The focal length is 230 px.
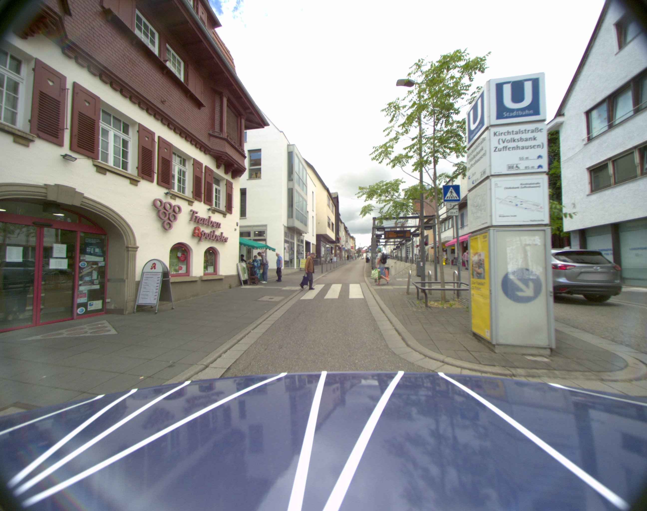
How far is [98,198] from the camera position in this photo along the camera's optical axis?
17.8 ft

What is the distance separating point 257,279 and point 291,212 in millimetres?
8870

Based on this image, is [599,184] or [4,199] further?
[599,184]

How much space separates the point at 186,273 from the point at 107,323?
283 centimetres

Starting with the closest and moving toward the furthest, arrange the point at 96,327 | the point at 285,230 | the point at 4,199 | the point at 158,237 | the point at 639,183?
the point at 4,199, the point at 96,327, the point at 158,237, the point at 639,183, the point at 285,230

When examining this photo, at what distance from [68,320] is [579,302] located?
14.4 m

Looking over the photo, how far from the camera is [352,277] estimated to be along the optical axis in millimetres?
15233

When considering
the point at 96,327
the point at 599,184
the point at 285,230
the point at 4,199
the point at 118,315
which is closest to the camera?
the point at 4,199

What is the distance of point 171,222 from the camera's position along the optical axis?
7.36 m

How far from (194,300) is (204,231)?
2.66 metres

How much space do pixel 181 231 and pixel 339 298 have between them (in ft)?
19.7

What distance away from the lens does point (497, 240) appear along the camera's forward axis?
3259mm

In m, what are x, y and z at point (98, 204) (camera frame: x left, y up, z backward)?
(5.39, 1.28, -5.43)

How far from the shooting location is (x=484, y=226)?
3.33m

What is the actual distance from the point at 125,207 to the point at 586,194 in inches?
707

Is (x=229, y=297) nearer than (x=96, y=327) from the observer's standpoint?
No

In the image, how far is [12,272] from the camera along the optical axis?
5.35 meters

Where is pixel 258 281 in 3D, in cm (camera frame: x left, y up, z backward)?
(352, -123, -1201)

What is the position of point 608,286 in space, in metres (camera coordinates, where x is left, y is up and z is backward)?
(-7.30, -0.74, -5.85)

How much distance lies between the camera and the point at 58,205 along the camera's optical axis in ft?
15.3

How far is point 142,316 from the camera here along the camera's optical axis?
6.32 m

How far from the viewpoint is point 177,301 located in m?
7.60

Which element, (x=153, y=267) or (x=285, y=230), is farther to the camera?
(x=285, y=230)
